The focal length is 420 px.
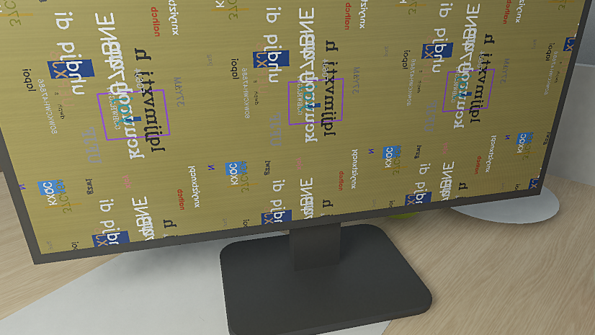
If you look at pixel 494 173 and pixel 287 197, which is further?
pixel 494 173

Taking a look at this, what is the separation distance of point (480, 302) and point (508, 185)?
0.14m

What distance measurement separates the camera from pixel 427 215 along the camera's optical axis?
626 mm

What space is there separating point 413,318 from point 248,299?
17.4 centimetres

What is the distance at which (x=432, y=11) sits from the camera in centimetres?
39.2

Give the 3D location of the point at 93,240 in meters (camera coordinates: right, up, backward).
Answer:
(-0.196, -0.070, -0.405)

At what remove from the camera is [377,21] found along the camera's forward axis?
384mm

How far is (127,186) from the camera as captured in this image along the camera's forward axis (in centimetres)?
39.2

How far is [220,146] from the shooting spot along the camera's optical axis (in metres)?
0.40

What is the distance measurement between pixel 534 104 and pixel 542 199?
0.24m

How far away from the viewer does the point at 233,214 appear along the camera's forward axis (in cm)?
43.0

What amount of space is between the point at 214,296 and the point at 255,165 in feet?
0.54

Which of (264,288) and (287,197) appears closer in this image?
(287,197)

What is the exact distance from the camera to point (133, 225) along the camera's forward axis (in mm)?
409

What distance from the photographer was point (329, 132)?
1.371 ft

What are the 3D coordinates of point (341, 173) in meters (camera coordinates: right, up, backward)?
(0.046, -0.006, -0.440)

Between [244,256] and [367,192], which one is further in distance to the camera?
[244,256]

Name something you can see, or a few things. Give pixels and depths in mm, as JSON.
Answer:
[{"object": "monitor", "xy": [271, 128], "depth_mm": 402}]
